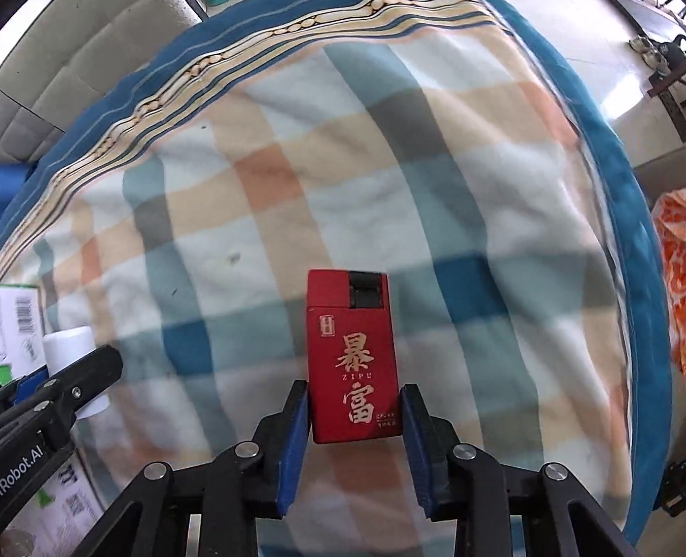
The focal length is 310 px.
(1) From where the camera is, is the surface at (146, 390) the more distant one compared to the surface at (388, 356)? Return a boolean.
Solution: True
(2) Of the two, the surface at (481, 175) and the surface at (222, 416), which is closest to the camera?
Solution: Looking at the surface at (481, 175) and the surface at (222, 416), the camera sits closer to the surface at (481, 175).
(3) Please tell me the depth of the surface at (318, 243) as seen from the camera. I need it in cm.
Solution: Relative to the camera, the surface at (318, 243) sits at a depth of 13.6 cm.
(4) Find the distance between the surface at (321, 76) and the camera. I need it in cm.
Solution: The distance between the lens and the surface at (321, 76) is 12.5 cm.
